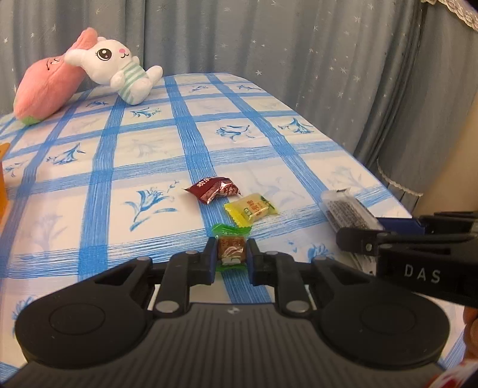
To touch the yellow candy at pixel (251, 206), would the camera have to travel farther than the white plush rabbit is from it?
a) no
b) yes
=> a
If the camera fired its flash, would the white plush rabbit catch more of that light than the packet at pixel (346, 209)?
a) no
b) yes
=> a
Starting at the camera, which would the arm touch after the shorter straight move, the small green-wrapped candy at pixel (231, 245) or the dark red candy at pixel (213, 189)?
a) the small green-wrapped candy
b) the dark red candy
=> a
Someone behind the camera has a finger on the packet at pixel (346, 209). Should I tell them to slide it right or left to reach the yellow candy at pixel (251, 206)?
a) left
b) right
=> a
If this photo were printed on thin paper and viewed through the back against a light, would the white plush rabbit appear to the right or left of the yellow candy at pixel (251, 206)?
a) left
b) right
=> b
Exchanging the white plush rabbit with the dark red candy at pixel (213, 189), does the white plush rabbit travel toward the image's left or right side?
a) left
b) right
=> b
